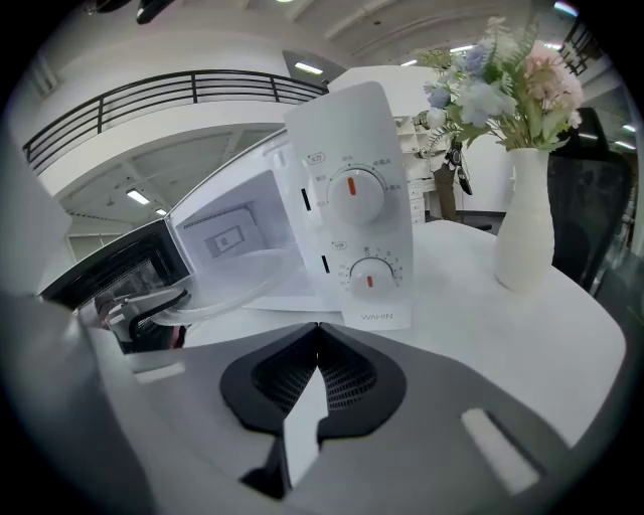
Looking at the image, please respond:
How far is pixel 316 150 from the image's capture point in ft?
0.325

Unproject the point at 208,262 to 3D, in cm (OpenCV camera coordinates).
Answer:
(-28.8, 2.2, 33.4)

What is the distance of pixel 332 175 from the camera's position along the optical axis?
4.11 inches

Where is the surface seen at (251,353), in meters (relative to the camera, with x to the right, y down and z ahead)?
(-0.035, 0.050, 0.063)

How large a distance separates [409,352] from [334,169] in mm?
124

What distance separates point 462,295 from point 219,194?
385mm

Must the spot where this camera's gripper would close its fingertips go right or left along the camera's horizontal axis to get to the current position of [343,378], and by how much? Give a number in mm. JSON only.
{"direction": "right", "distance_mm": 20}

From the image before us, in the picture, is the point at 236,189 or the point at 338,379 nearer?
the point at 338,379

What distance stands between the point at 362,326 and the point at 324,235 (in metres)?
0.120

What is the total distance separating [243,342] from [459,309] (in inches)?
10.30

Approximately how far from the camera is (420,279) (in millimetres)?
251

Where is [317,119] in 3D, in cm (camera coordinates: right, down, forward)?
(-0.4, -9.6, 8.8)

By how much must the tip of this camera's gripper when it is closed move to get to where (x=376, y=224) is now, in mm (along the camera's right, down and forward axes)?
(49, -75, 6)

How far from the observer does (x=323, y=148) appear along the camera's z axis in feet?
0.319

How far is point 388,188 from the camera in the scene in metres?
0.099

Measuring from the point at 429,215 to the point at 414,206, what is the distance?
1.331 ft

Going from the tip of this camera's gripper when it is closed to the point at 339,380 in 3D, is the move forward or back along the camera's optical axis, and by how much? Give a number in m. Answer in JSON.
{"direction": "back", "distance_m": 0.027}

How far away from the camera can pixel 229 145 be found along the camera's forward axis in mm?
2252

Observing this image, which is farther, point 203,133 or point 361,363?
point 203,133

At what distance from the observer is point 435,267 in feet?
0.862

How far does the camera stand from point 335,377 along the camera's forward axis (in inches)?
3.28

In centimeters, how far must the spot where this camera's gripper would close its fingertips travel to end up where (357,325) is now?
8.8

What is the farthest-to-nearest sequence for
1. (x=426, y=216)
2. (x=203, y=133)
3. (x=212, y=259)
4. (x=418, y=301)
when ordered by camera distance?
(x=426, y=216) → (x=203, y=133) → (x=212, y=259) → (x=418, y=301)

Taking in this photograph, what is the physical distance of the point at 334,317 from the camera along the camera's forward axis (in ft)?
0.745

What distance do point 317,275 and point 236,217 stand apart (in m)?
0.362

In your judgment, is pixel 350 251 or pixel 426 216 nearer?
pixel 350 251

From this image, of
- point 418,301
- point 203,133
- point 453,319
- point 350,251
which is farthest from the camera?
point 203,133
